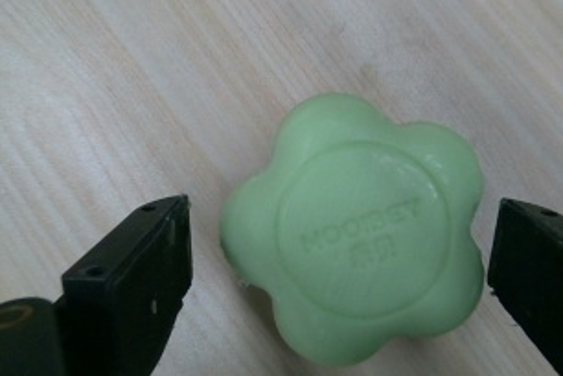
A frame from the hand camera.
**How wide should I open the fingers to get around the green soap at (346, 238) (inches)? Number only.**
2.2

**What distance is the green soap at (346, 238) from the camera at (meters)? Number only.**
0.088

